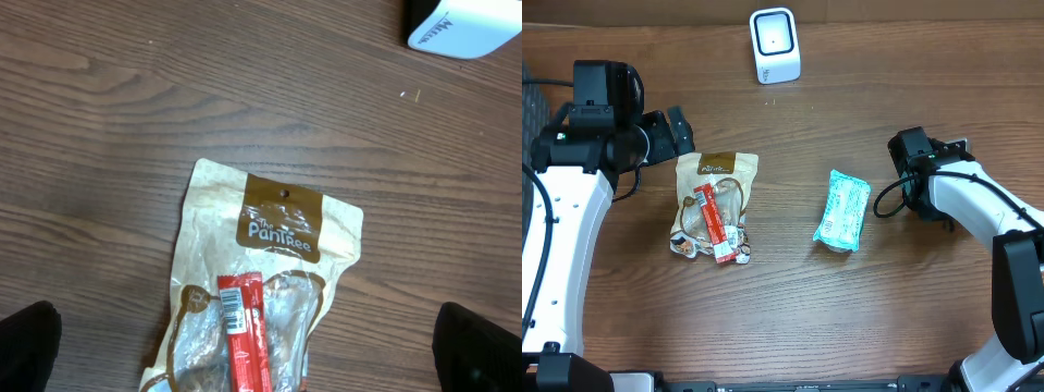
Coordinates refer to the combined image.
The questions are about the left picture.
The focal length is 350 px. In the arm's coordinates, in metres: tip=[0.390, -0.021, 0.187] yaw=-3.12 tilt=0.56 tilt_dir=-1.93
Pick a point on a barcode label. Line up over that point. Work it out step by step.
Barcode label: at (243, 328)
Spot straight below the gripper: (187, 256)
Offset right in the image ≈ 0.042 m
Offset up in the image ≈ -0.052 m
Image right, in the arm's axes = (cos(yaw), sin(yaw)) = (cos(-3.12), sin(-3.12)) = (-1.000, -0.022)
Image up, in the arm's axes = (-sin(yaw), cos(yaw)) = (0.022, -1.000)
Move = offset right * image right + offset up * image up = 0.042 * (-1.000, -0.022) + (-0.052) * (0.022, -1.000) = (-0.043, 0.051) m
New position = tip + move = (0.390, -0.021) + (-0.043, 0.051) = (0.347, 0.030) m
Distance to move = sqrt((-0.043)^2 + 0.051^2) = 0.067 m
Lined up already (within 0.02 m)? 0.067 >= 0.02, so no
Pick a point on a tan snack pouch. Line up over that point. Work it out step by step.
Tan snack pouch: at (268, 282)
Spot straight below the gripper: (187, 256)
Offset right in the image ≈ 0.062 m
Offset up in the image ≈ -0.020 m
Image right, in the arm's axes = (cos(yaw), sin(yaw)) = (cos(-3.12), sin(-3.12)) = (-1.000, -0.022)
Image up, in the arm's axes = (-sin(yaw), cos(yaw)) = (0.022, -1.000)
Move = offset right * image right + offset up * image up = 0.062 * (-1.000, -0.022) + (-0.020) * (0.022, -1.000) = (-0.062, 0.019) m
New position = tip + move = (0.390, -0.021) + (-0.062, 0.019) = (0.328, -0.002) m
Distance to move = sqrt((-0.062)^2 + 0.019^2) = 0.065 m
Lined up already (within 0.02 m)? 0.065 >= 0.02, so no
